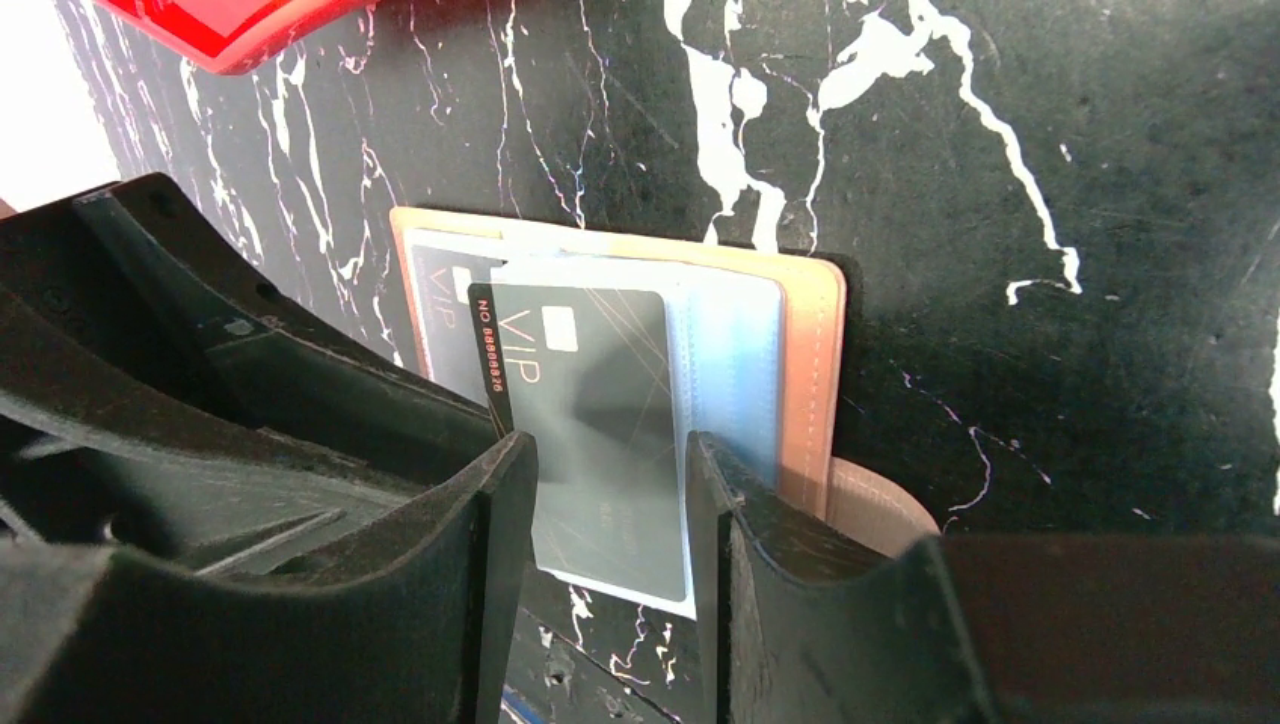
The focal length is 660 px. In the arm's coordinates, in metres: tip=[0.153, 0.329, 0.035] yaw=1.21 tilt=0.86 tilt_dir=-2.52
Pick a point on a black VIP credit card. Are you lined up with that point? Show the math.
Black VIP credit card: pixel (571, 343)
Where the gripper would land if lowered straight down: (634, 430)
Gap right in the image: about -0.016 m
Gap up in the image: about 0.019 m
Image right, in the arm's axes = (cos(yaw), sin(yaw)) = (cos(1.21), sin(1.21)) = (0.353, 0.936)
Image up, in the arm's axes = (-sin(yaw), cos(yaw)) = (-0.936, 0.353)
Move = gap right * image right + gap up * image up = -0.016 * (0.353, 0.936) + 0.019 * (-0.936, 0.353) = (-0.023, -0.008) m
New position = tip + move = (0.153, 0.329) + (-0.023, -0.008) = (0.130, 0.321) m
Length of the move = sqrt((-0.023)^2 + (-0.008)^2) = 0.024 m
Lined up (within 0.02 m)? 0.024 >= 0.02, so no
